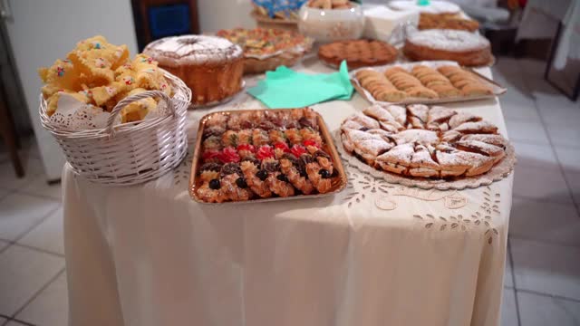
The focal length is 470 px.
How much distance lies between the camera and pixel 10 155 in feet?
7.36

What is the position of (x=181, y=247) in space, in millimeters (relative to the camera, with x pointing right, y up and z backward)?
(-201, -157, -871)

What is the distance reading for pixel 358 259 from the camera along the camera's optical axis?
2.59 ft

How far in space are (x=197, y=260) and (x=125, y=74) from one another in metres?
0.37

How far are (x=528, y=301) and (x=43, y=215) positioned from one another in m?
1.88

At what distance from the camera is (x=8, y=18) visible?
1.86 meters

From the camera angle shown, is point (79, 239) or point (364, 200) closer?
point (364, 200)

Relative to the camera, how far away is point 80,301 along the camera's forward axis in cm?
103

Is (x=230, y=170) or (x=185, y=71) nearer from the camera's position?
(x=230, y=170)

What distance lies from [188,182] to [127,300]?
312 mm

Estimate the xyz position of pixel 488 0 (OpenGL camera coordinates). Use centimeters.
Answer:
(169, 139, -402)

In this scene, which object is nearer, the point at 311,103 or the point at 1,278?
the point at 311,103

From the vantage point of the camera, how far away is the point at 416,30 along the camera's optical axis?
174 centimetres

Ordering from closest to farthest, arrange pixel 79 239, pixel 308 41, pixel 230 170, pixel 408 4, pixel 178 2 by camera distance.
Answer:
pixel 230 170
pixel 79 239
pixel 308 41
pixel 408 4
pixel 178 2

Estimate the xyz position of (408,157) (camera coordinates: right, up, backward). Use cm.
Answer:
(22, 1, -86)

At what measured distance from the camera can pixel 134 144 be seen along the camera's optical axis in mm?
772

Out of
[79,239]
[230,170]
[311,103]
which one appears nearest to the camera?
[230,170]

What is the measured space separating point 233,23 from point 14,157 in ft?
4.45

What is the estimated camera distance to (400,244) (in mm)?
772

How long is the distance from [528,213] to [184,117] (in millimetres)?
1691

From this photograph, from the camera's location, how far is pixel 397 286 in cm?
80

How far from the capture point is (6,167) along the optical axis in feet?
7.57

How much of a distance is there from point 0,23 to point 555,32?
3.50 metres
